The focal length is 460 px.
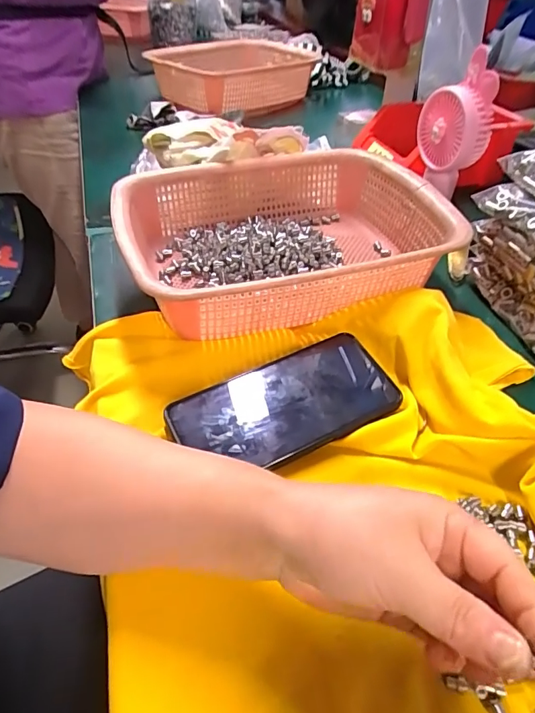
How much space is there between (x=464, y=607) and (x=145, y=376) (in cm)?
26.5

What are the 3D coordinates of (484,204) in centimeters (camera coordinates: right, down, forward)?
(19.4, -13.5, 41.6)

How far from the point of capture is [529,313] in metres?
0.407

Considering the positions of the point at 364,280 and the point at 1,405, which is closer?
the point at 1,405

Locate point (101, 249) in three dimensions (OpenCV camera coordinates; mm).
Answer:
(-183, -118, 505)

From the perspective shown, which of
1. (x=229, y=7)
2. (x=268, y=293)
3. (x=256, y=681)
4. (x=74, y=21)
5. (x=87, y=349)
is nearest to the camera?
(x=256, y=681)

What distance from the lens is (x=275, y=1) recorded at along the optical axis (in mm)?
1512

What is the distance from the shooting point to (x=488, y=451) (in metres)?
0.307

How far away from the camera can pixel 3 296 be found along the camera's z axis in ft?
2.936

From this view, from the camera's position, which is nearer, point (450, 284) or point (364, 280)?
point (364, 280)

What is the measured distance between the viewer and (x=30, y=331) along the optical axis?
61.48 inches

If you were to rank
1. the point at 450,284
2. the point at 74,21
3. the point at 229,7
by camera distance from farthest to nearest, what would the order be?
the point at 229,7, the point at 74,21, the point at 450,284

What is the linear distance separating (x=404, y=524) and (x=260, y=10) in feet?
5.762

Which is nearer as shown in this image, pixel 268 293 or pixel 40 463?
pixel 40 463

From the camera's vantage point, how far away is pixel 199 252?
0.467m

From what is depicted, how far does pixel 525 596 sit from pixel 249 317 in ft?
0.839

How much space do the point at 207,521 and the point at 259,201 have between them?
15.28 inches

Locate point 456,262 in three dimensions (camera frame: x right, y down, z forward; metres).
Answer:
(0.195, -0.096, 0.479)

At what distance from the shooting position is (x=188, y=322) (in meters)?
0.367

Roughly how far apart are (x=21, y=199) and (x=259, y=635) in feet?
4.059

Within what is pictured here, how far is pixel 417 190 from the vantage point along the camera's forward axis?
45.1 centimetres

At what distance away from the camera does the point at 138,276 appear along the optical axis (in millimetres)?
335

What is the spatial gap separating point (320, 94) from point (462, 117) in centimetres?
61.6
